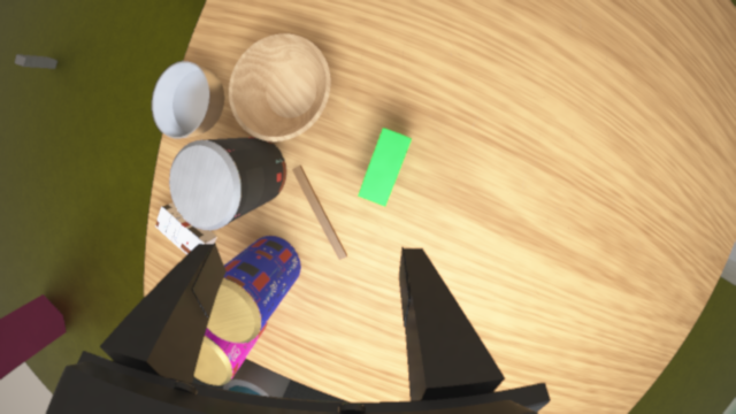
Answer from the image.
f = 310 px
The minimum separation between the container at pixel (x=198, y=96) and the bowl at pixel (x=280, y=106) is 2.8cm.
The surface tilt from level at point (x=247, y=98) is 63°.
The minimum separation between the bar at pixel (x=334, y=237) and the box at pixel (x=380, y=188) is 4.9cm.
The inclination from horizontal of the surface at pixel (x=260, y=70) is 60°.
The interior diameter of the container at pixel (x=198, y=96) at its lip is 8.2cm.
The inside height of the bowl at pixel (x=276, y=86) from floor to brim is 3.9cm.
